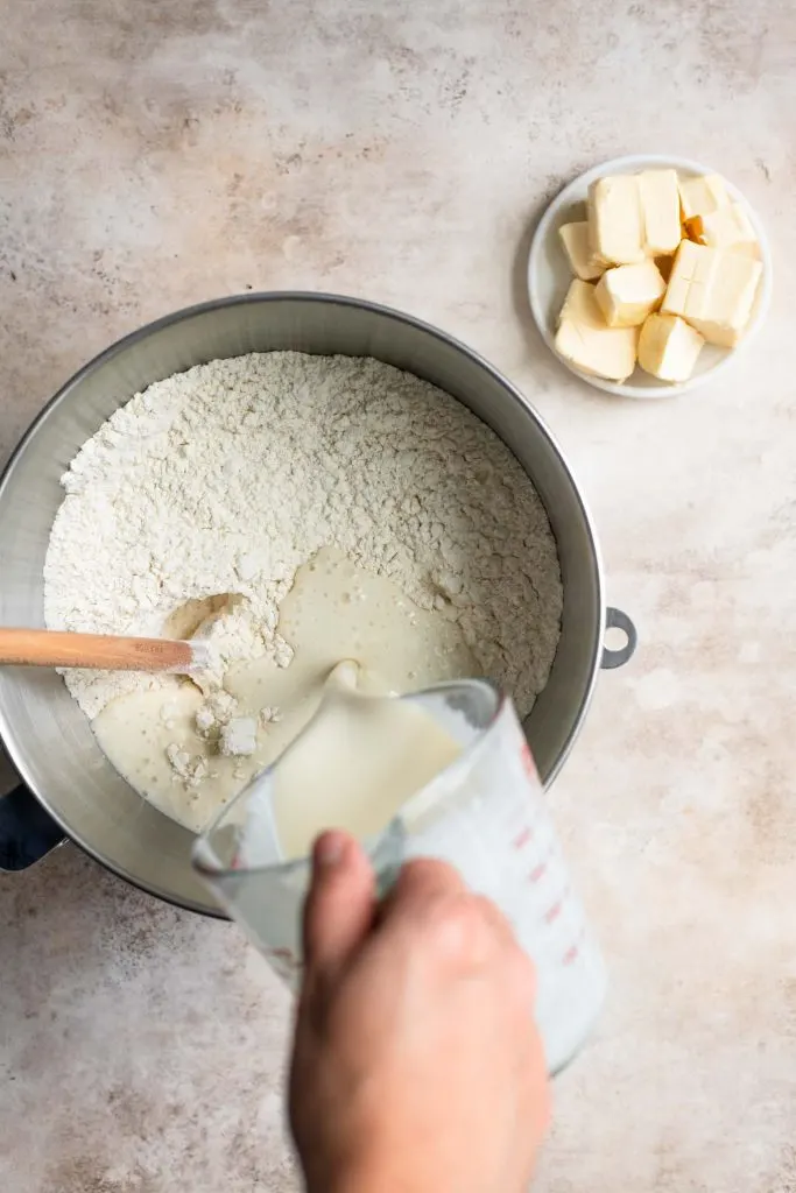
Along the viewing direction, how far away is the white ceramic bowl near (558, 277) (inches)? 28.1
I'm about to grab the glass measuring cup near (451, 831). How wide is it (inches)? 4.2
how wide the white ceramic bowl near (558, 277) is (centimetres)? 10.2
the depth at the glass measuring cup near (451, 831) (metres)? 0.475
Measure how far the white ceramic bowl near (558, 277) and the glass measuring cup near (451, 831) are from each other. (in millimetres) 318
